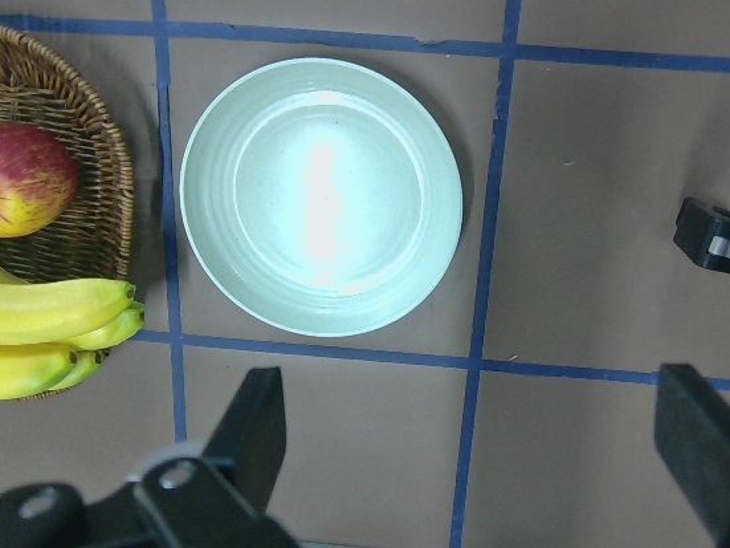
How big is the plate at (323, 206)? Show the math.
Actual size ≈ 19.5 cm
Edges: (180, 197), (461, 197)
Size in pixels = 461 - 180 = 281 px
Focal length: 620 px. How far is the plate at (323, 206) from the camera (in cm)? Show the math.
Distance = focal length · actual size / size in pixels = 620 · 19.5 / 281 = 43.0 cm
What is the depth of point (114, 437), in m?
0.522
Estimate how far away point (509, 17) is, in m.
0.410
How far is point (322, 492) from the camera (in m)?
0.528
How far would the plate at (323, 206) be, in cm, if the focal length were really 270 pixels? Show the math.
Distance = focal length · actual size / size in pixels = 270 · 19.5 / 281 = 18.7 cm
